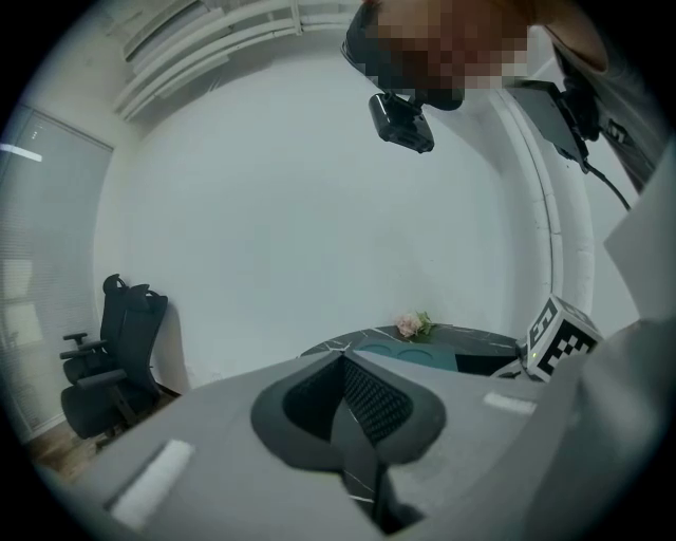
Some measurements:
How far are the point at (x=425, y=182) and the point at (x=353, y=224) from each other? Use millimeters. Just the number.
418

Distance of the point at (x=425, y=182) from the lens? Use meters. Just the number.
0.653

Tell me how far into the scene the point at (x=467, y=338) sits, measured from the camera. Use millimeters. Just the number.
447

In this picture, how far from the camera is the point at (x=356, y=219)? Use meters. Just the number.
0.662

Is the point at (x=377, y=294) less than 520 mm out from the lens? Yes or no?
No

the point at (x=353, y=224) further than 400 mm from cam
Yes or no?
Yes

